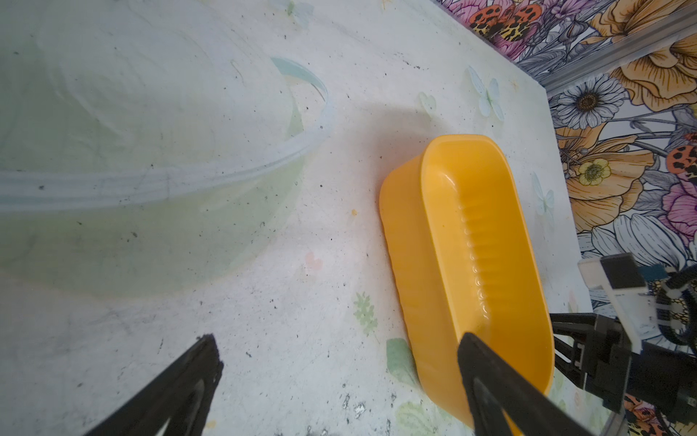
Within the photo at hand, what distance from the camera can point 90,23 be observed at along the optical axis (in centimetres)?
14.4

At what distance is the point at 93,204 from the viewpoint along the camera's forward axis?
132 mm

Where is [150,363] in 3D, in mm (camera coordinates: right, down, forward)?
(-106, 78, 134)

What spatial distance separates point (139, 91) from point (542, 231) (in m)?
0.613

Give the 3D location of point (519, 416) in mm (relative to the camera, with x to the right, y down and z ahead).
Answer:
(47, 50, 64)

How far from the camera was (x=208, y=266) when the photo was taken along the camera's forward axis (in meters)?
0.157

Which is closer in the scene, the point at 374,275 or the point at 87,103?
the point at 87,103

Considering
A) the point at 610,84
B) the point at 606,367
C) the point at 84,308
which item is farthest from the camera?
the point at 610,84

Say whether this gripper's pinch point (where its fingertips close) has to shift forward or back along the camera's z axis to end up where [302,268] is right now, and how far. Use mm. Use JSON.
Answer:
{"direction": "forward", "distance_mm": 97}

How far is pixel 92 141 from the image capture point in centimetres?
13.6

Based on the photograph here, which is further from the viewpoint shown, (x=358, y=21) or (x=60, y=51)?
(x=358, y=21)

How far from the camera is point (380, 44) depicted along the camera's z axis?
0.955 ft

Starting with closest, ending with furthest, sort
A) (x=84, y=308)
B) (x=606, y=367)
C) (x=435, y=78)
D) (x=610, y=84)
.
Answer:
(x=84, y=308) → (x=606, y=367) → (x=435, y=78) → (x=610, y=84)

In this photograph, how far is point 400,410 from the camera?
0.219 meters

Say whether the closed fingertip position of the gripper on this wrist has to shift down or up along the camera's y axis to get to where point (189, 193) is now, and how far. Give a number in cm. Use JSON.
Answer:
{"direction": "up", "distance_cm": 6.2}

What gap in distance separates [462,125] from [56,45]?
41.3cm

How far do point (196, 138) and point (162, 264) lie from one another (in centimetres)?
7.8

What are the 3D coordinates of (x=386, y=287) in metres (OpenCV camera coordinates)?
(0.042, 0.067, 0.233)

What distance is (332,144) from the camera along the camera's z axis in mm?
226

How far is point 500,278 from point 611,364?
0.122 m

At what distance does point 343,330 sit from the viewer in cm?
20.1

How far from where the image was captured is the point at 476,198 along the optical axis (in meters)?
0.303

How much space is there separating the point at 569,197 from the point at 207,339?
86.3cm

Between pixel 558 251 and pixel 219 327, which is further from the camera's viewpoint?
pixel 558 251

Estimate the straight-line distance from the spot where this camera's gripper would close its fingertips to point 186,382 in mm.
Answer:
51

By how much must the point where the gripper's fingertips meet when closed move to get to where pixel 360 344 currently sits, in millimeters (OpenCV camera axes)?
(16, 54, 113)

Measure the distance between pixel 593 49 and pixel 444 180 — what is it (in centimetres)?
63.2
